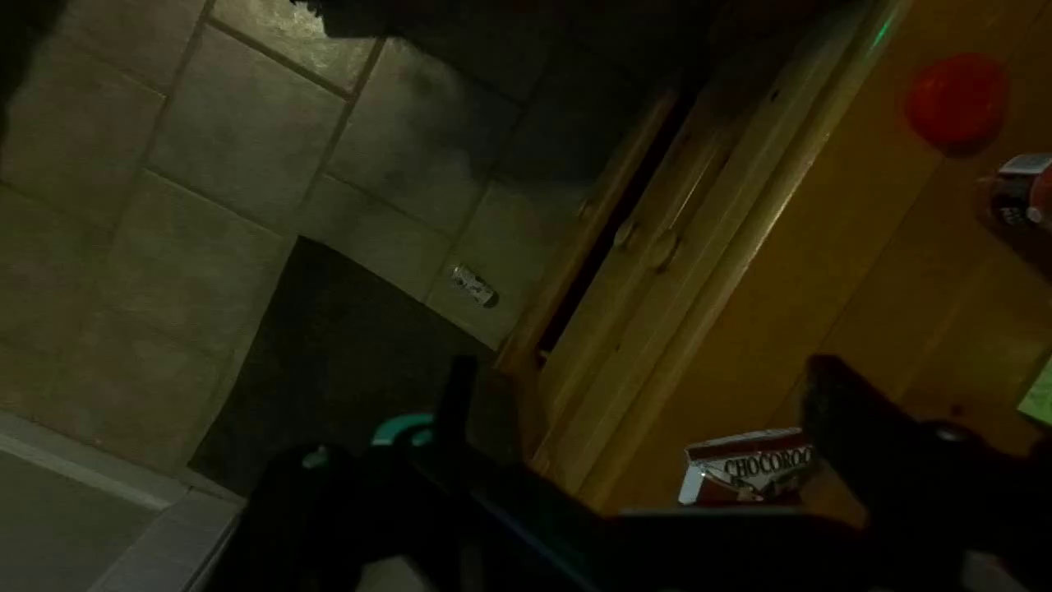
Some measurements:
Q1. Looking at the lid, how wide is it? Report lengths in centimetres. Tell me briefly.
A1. Roughly 6.1 cm.

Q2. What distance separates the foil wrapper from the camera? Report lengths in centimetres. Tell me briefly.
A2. Roughly 41.1 cm from the viewpoint.

